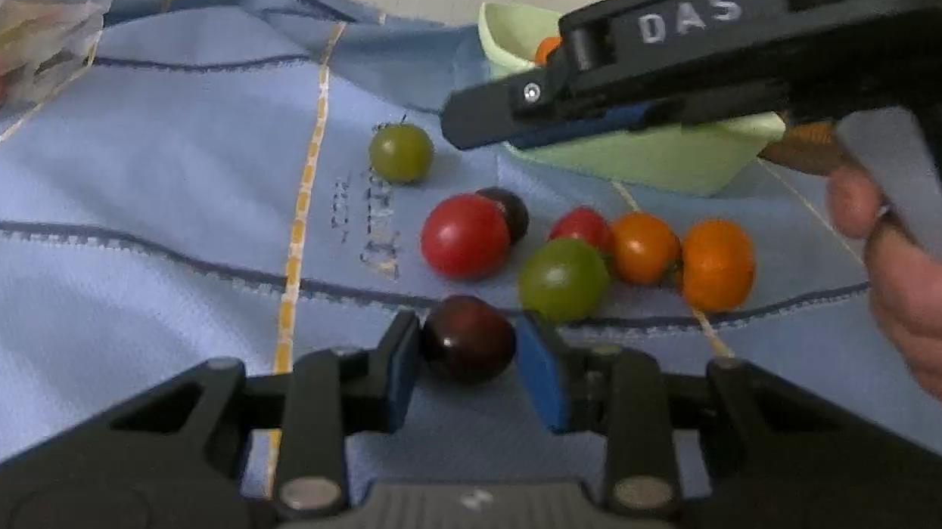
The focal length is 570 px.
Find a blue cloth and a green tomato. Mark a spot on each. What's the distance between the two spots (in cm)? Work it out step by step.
Blue cloth: at (115, 249), depth ≈ 16.3 cm
Green tomato: at (565, 276), depth ≈ 18.5 cm
Offset in the image plane ≈ 15.3 cm
Depth offset = 18.5 - 16.3 = 2.2 cm
Total distance = √(offset in the image plane² + depth offset²) = √(15.3² + 2.2²) = 15.5 cm
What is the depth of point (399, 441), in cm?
14.1
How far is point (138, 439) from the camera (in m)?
0.063
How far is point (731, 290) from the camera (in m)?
0.203
